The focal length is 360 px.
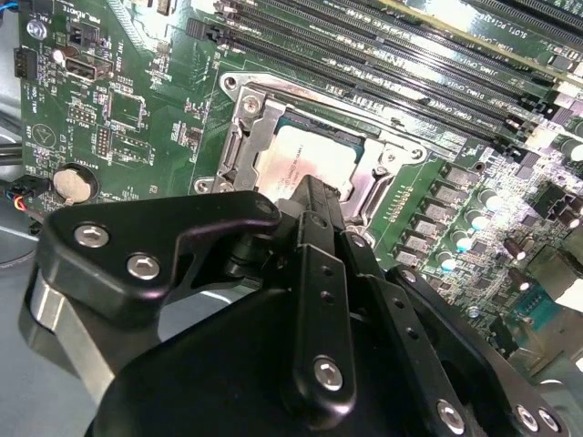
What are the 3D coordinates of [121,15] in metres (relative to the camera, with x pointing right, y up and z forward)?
(-0.074, 0.087, 0.156)

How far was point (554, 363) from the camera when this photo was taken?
197mm

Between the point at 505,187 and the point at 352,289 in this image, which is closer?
the point at 352,289

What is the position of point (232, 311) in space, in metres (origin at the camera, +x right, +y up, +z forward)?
(-0.013, -0.021, 0.079)

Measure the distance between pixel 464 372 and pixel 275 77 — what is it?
135 millimetres

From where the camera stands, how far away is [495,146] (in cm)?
16.8

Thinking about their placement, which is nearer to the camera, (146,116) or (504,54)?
(504,54)

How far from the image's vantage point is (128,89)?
6.74 inches

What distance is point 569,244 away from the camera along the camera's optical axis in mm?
190

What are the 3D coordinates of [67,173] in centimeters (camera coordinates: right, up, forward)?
(-11.7, 2.2, 18.8)

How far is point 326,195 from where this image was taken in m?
0.16

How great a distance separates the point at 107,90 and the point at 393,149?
14.0 cm

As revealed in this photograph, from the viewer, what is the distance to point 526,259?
0.664 feet

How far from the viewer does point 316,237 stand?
0.12 m

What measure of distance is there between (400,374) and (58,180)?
19.4 cm

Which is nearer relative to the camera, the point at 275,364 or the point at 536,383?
the point at 275,364

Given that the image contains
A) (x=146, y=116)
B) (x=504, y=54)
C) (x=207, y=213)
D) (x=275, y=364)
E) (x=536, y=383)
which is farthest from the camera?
(x=536, y=383)

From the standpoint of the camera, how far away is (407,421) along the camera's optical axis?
2.68 inches

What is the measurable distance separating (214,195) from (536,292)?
0.663 ft

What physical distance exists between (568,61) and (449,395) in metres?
0.16

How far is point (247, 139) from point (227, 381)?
0.420ft

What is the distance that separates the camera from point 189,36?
15.8 centimetres

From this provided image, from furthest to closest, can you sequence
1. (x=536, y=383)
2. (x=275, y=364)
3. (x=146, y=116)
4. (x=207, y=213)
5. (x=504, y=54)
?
(x=536, y=383)
(x=146, y=116)
(x=504, y=54)
(x=207, y=213)
(x=275, y=364)
